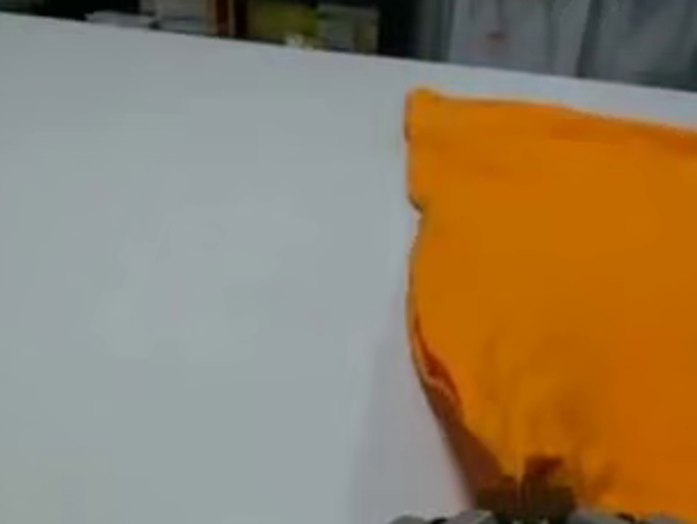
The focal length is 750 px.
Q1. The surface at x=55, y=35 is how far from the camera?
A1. It's roughly 67.9 cm from the lens.

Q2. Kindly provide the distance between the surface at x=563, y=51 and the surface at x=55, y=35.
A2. Straight line: 126.1 cm.

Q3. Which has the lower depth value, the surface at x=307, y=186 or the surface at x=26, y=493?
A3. I'd say the surface at x=26, y=493.

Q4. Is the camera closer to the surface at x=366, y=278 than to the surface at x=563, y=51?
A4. yes

